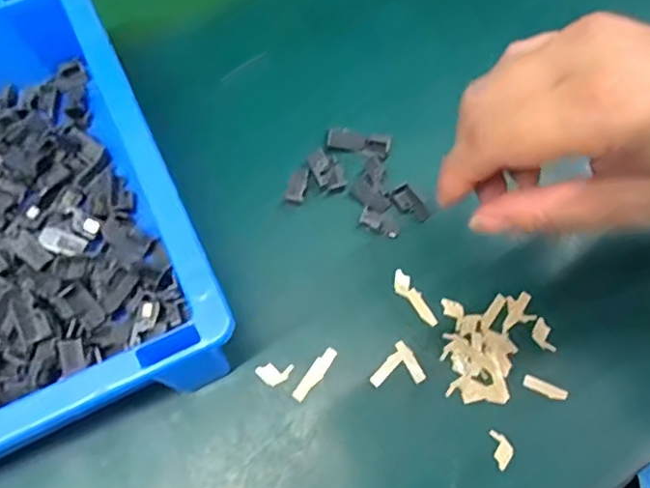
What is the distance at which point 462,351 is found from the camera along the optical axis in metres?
0.289

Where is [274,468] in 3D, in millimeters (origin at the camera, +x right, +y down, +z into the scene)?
(-22, 104, 275)

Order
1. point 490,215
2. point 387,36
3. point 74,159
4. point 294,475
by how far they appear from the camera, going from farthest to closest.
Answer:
point 387,36 > point 74,159 > point 294,475 > point 490,215

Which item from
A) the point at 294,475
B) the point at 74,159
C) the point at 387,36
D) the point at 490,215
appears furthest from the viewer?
the point at 387,36

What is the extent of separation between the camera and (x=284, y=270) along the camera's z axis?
328mm

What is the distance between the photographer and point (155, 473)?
0.275 m

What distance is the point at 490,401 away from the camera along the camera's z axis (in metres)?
0.281

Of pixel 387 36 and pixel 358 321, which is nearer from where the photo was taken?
pixel 358 321

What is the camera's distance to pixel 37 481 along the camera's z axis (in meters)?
0.270

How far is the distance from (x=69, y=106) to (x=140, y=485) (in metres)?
0.197

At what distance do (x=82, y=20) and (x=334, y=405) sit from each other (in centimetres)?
22.0

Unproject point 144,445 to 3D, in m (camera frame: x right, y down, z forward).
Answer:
(-0.082, 0.093, 0.278)

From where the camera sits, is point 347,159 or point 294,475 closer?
point 294,475

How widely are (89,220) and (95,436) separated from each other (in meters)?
0.101

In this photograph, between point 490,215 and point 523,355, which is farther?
point 523,355

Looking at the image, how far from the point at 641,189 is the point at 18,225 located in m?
0.266

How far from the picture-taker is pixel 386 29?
14.23 inches

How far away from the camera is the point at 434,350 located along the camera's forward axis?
290 mm

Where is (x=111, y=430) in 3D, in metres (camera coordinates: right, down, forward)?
(-0.098, 0.086, 0.280)

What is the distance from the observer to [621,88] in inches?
6.10

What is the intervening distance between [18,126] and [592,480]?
34.0cm

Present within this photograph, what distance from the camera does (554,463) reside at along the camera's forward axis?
272mm

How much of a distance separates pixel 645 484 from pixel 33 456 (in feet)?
1.102
